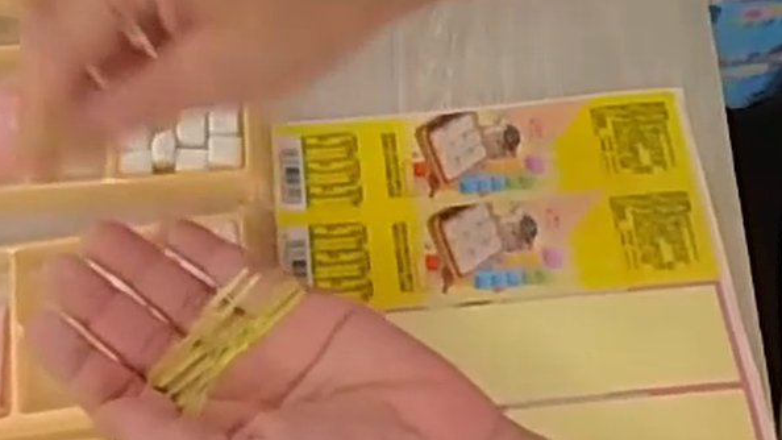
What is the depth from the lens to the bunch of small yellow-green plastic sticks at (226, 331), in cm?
31.4
